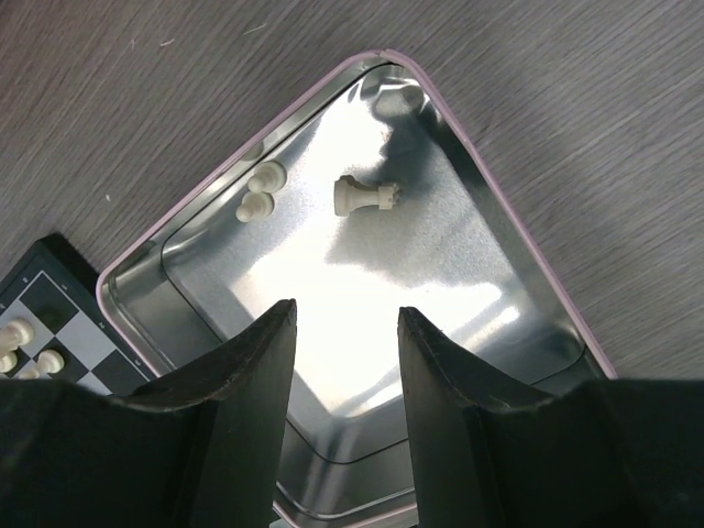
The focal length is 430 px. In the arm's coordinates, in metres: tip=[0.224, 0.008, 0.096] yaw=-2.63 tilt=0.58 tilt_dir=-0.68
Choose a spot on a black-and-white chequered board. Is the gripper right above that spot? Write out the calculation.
Black-and-white chequered board: at (42, 292)
Where the gripper would land: (385, 248)
Error right in the image ≈ -0.210 m
Error up in the image ≈ -0.038 m
Image right, in the arm's axes = (cos(yaw), sin(yaw)) = (cos(-2.63), sin(-2.63)) = (-0.872, -0.490)
Image up, in the arm's axes = (-sin(yaw), cos(yaw)) = (0.490, -0.872)
Move = error right × image right + error up × image up = -0.210 × (-0.872, -0.490) + (-0.038) × (0.490, -0.872) = (0.165, 0.136) m
New position = tip + move = (0.224, 0.008) + (0.165, 0.136) = (0.389, 0.144) m
Length of the move = √(0.165² + 0.136²) = 0.214 m
Lined up (within 0.02 m)? 0.214 ≥ 0.02, so no
